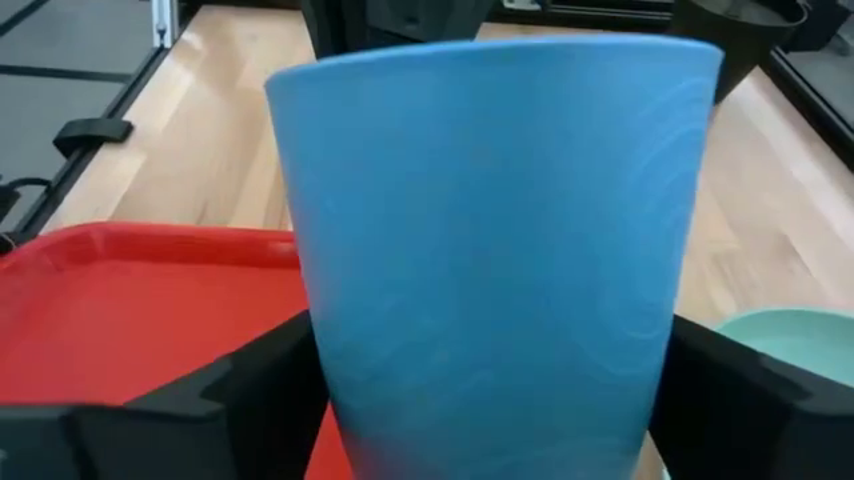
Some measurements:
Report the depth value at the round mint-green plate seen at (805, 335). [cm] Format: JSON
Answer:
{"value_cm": 27.4}
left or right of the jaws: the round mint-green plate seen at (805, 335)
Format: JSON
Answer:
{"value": "right"}
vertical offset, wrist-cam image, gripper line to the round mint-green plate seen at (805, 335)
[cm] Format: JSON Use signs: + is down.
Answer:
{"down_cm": 9.5}
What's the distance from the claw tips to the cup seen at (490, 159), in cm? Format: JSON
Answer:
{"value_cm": 6.4}
